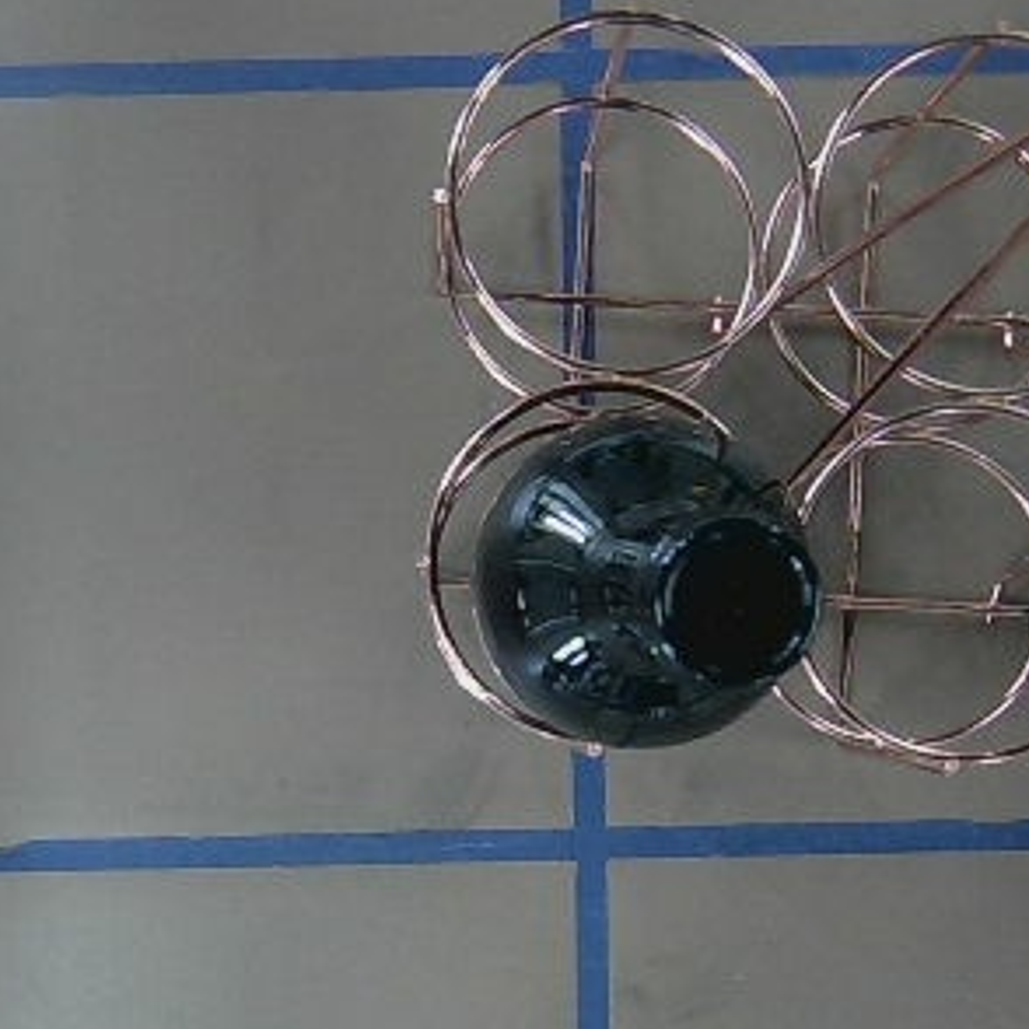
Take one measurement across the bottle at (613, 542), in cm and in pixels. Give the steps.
True span ≈ 7.0 cm
Opposite edges: (557, 436), (714, 729)
Span in pixels = √((714 - 557)² + (729 - 436)²) = 332 px
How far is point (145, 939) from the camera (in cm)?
50.0
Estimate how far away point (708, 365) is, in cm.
45.1
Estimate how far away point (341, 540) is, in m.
0.497
